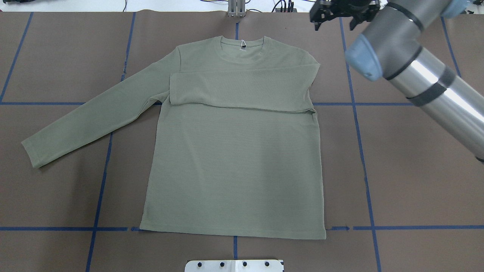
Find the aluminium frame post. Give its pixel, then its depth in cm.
(236, 8), 98.9 cm
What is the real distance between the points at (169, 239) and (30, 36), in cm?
91.6
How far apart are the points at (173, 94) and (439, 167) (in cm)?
88.7
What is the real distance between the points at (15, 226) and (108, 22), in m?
0.760
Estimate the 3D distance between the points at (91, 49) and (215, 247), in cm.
82.8
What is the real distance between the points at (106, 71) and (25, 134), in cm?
32.0
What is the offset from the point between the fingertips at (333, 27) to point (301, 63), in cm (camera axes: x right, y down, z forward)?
-2.4, 2.4, 25.9
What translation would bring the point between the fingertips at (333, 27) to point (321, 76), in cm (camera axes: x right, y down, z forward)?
4.6, 7.0, 25.4
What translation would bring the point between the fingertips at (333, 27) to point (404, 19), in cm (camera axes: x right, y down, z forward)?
1.8, 10.0, -27.2
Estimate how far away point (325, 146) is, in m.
0.851
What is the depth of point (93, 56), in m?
0.964
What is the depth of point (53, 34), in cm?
99.3
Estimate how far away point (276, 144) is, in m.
0.852
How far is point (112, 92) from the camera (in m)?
0.901
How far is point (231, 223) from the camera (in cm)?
76.0
